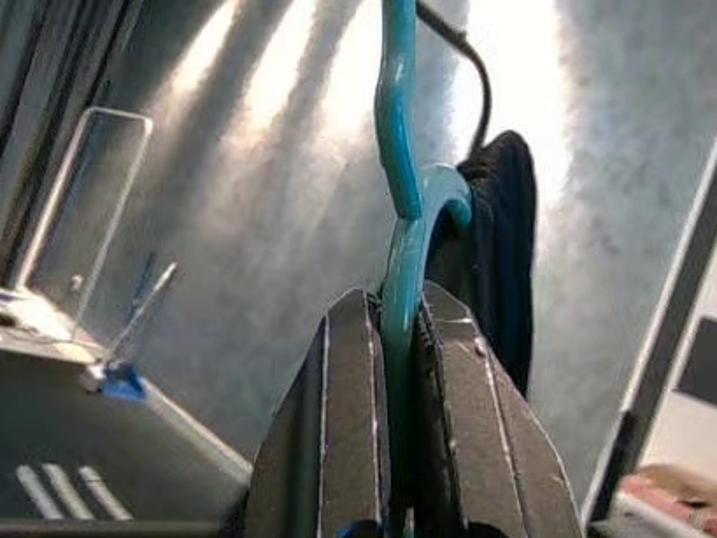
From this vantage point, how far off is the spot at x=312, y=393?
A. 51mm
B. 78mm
B
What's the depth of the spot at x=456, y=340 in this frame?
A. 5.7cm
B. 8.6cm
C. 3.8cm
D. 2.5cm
B
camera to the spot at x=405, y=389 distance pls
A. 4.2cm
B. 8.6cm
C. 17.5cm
B
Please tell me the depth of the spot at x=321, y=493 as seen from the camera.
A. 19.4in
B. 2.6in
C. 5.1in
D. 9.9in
B
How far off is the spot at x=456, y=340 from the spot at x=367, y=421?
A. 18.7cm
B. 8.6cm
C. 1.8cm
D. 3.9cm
C
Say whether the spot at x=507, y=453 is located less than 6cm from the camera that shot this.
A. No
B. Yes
A
